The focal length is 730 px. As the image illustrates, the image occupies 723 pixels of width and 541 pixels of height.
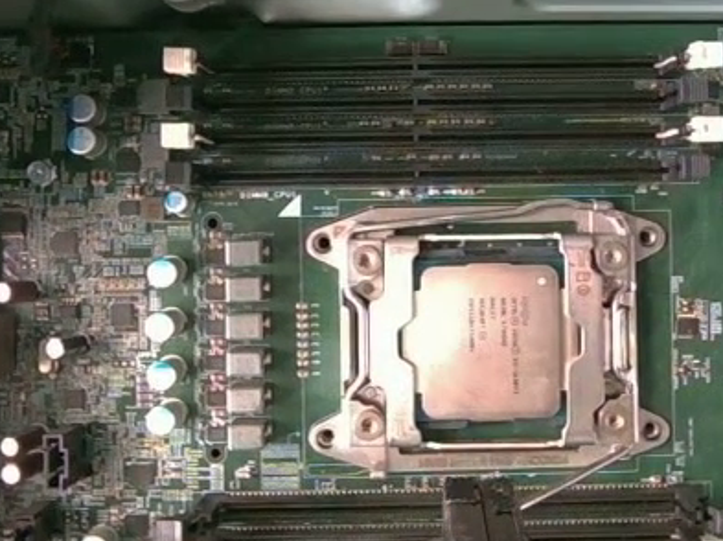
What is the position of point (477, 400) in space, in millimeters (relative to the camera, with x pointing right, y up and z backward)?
(32, -36, -204)

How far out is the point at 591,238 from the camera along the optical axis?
200 mm

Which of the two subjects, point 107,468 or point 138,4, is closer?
point 138,4

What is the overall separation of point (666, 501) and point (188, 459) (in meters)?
0.14

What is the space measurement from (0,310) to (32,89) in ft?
0.21

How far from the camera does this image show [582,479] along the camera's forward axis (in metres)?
0.21

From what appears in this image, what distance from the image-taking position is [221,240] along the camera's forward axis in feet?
0.70

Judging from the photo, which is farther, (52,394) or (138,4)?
(52,394)

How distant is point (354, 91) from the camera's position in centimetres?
20.9

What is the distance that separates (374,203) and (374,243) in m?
0.01

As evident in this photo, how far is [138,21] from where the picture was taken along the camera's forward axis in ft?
0.69

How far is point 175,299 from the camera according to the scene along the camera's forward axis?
0.713 ft

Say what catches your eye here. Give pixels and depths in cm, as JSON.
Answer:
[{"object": "silvery cpu cover", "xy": [378, 350], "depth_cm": 20.7}, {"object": "thin metal locking lever", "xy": [585, 475], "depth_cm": 21.0}]

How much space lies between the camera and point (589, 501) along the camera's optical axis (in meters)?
0.21

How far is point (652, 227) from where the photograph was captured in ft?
0.67

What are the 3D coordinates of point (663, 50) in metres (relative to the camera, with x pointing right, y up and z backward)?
(0.088, 0.064, -0.201)

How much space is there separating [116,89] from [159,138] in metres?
0.02
